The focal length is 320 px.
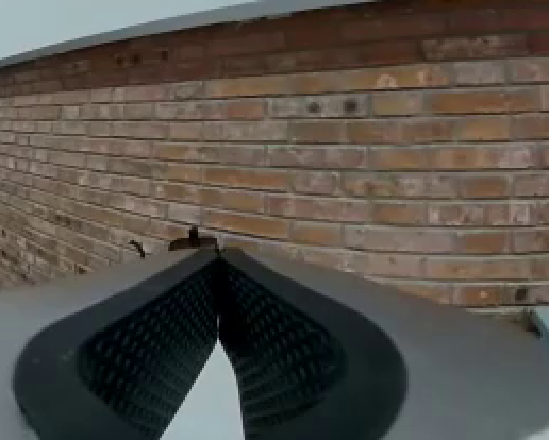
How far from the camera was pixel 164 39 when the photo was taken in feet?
2.560

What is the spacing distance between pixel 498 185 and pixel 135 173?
927 mm

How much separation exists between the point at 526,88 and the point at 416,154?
0.883ft

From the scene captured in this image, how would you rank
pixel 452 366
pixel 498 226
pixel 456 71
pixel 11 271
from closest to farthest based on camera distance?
pixel 452 366 < pixel 456 71 < pixel 498 226 < pixel 11 271

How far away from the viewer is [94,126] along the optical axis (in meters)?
0.939

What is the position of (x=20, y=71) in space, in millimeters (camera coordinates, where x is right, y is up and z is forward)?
(-1139, 583, 1056)

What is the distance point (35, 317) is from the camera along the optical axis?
0.068m

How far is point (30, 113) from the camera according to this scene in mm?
1064

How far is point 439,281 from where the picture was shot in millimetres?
700

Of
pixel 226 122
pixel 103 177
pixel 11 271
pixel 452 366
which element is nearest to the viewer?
pixel 452 366

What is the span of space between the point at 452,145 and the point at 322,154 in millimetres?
275

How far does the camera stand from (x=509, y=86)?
555mm

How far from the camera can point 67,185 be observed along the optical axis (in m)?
1.042

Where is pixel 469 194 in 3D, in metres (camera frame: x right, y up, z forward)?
(0.399, 0.030, 0.638)

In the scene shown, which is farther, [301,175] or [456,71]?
[301,175]

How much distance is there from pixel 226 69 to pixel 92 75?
0.535m

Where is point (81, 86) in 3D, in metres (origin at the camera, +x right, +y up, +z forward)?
(-0.677, 0.432, 0.931)

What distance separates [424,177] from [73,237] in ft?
3.687

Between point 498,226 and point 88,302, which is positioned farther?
point 498,226

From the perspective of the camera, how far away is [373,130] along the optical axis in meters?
0.669

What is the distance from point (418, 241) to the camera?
27.35 inches

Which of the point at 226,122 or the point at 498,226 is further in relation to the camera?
the point at 226,122

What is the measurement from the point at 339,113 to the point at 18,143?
4.417ft
